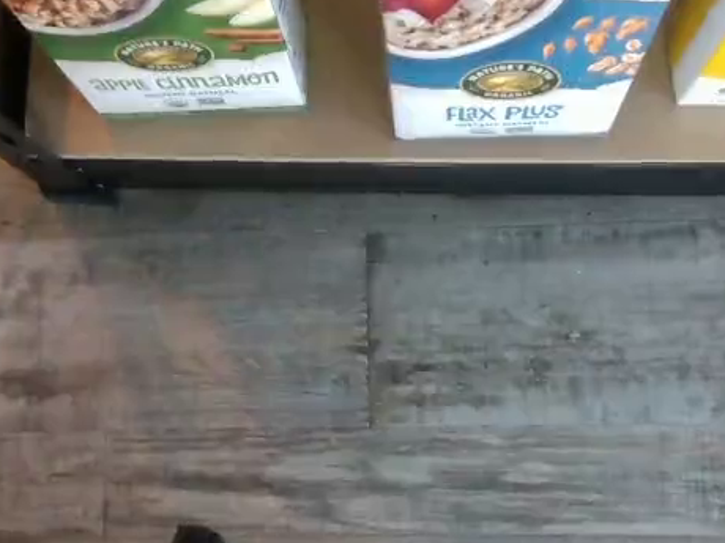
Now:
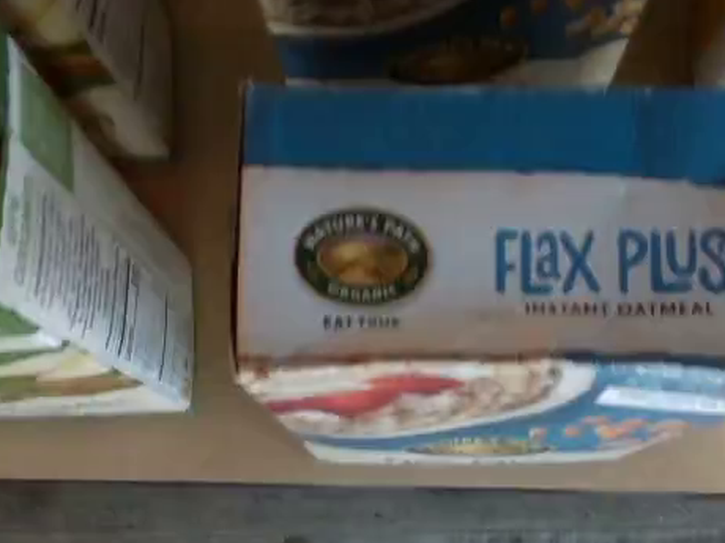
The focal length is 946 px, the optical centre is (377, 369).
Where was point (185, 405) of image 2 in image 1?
[303, 101]
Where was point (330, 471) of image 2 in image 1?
[407, 150]
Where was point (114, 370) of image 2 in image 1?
[276, 19]
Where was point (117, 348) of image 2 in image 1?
[279, 4]
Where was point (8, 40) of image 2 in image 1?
out of view
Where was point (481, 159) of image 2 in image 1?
out of view
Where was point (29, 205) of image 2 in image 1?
out of view
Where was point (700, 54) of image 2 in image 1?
out of view
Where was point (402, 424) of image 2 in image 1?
[462, 34]
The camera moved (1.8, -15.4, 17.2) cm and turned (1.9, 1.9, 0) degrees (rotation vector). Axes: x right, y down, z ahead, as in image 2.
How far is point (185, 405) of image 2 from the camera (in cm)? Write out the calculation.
Same point in image 1: (303, 101)
Lens distortion: small
Corrected for the turn = (303, 101) rotated by (-1.9, -1.9, 0) degrees = (272, 134)
Parallax in y = 134 − 405 = -271 px
Pixels from centre = 134 − 369 = -235 px
Depth = (focal length × move down − pixels from centre × move ahead) ÷ parallax = (946 × (-15.4) − (-235) × 17.2) ÷ (-271) = (-14568.4 − (-4042)) ÷ (-271) = -10526.4 ÷ (-271) = 38.8 cm
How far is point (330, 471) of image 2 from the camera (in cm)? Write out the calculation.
Same point in image 1: (407, 150)
Lens distortion: small
Corrected for the turn = (407, 150) rotated by (-1.9, -1.9, 0) degrees = (376, 183)
Parallax in y = 183 − 471 = -288 px
Pixels from centre = 183 − 369 = -186 px
Depth = (focal length × move down − pixels from centre × move ahead) ÷ parallax = (946 × (-15.4) − (-186) × 17.2) ÷ (-288) = (-14568.4 − (-3199.2)) ÷ (-288) = -11369.2 ÷ (-288) = 39.5 cm
